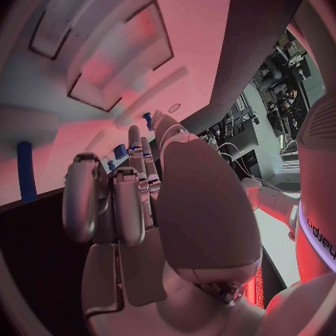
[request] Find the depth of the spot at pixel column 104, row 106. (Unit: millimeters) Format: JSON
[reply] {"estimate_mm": 73}
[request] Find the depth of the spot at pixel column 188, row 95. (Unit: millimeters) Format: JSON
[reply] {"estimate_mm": 161}
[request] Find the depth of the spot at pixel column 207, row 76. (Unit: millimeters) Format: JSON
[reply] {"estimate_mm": 137}
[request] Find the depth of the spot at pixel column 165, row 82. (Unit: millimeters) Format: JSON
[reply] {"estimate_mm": 108}
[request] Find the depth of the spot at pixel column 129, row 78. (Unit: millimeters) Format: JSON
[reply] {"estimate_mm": 67}
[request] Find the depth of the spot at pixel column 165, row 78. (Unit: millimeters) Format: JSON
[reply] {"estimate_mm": 105}
